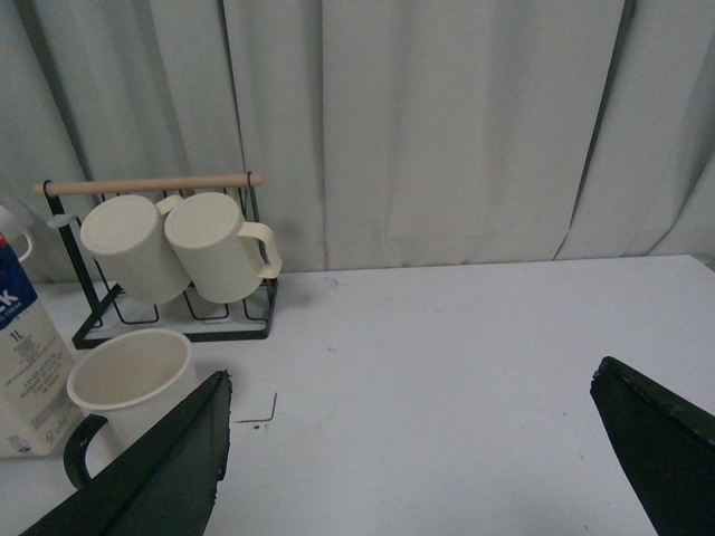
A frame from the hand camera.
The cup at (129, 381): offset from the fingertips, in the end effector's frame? left by 21.5 cm; down by 21.3 cm; forward by 21.8 cm
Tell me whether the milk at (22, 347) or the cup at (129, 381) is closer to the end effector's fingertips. the milk
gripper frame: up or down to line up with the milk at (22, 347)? down
